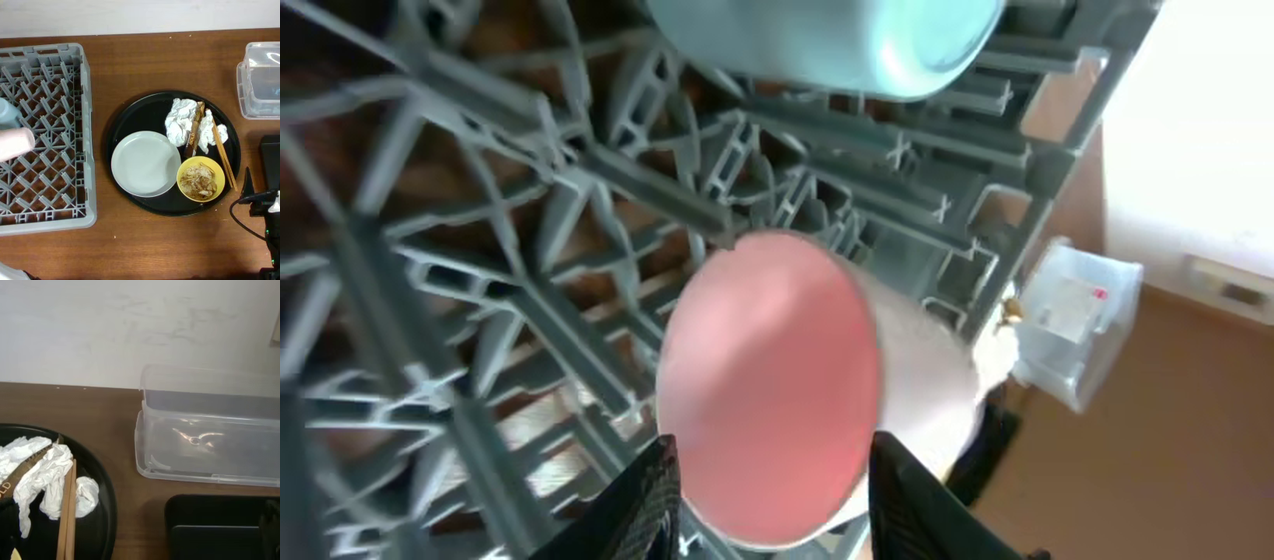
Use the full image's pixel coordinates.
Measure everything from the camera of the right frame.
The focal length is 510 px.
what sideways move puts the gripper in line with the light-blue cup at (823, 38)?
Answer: Right 1.1 cm
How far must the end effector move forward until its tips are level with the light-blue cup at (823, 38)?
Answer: 6.0 cm
